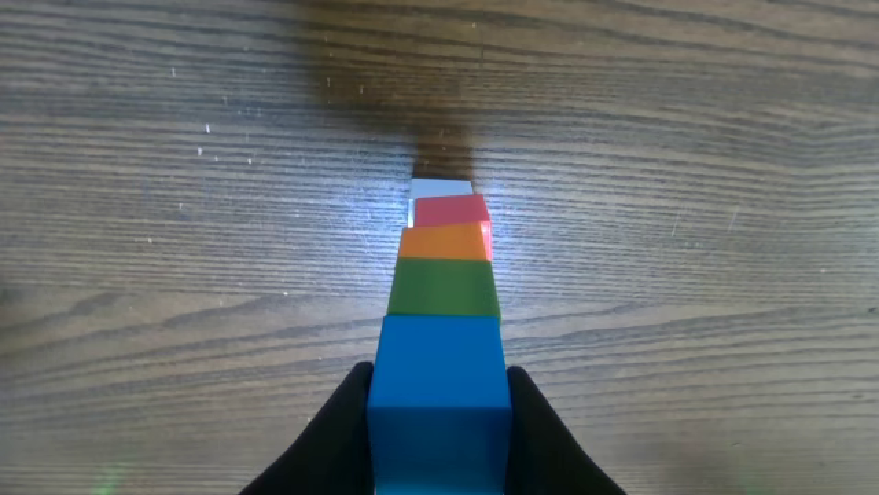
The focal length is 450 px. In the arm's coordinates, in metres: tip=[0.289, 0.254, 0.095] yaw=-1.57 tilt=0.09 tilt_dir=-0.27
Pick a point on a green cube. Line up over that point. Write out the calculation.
Green cube: pixel (445, 288)
Going straight down, the gripper lands at: (438, 390)
Gap right in the picture ≈ 0.001 m
Gap up in the picture ≈ 0.017 m
Picture right, in the arm's axes = (cos(yaw), sin(yaw)) = (cos(-1.57), sin(-1.57)) = (0.001, -1.000)
Picture up, in the arm's axes = (-sin(yaw), cos(yaw)) = (1.000, 0.001)
Move = gap right · picture right + gap up · picture up = 0.001 · (0.001, -1.000) + 0.017 · (1.000, 0.001) = (0.017, -0.001) m
Target = tip + move = (0.289, 0.254) + (0.017, -0.001) = (0.306, 0.253) m
Distance to move = √(0.017² + (-0.001)²) = 0.017 m
Lined up before moving (within 0.02 m)? 0.017 < 0.02, so yes
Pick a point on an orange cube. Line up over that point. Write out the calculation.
Orange cube: pixel (445, 241)
Going straight down, the gripper lands at: (438, 390)
Gap right in the picture ≈ 0.002 m
Gap up in the picture ≈ 0.018 m
Picture right, in the arm's axes = (cos(yaw), sin(yaw)) = (cos(-1.57), sin(-1.57)) = (0.001, -1.000)
Picture up, in the arm's axes = (-sin(yaw), cos(yaw)) = (1.000, 0.001)
Move = gap right · picture right + gap up · picture up = 0.002 · (0.001, -1.000) + 0.018 · (1.000, 0.001) = (0.018, -0.002) m
Target = tip + move = (0.289, 0.254) + (0.018, -0.002) = (0.307, 0.252) m
Distance to move = √(0.018² + (-0.002)²) = 0.018 m
Lined up before moving (within 0.02 m)? 0.018 < 0.02, so yes
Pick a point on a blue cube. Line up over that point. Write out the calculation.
Blue cube: pixel (440, 371)
Going straight down, the gripper lands at: (438, 390)
Gap right in the picture ≈ 0.000 m
Gap up in the picture ≈ 0.014 m
Picture right, in the arm's axes = (cos(yaw), sin(yaw)) = (cos(-1.57), sin(-1.57)) = (0.001, -1.000)
Picture up, in the arm's axes = (-sin(yaw), cos(yaw)) = (1.000, 0.001)
Move = gap right · picture right + gap up · picture up = 0.000 · (0.001, -1.000) + 0.014 · (1.000, 0.001) = (0.014, 0.000) m
Target = tip + move = (0.289, 0.254) + (0.014, 0.000) = (0.303, 0.254) m
Distance to move = √(0.014² + 0.000²) = 0.014 m
Lined up before moving (within 0.02 m)? 0.014 < 0.02, so yes
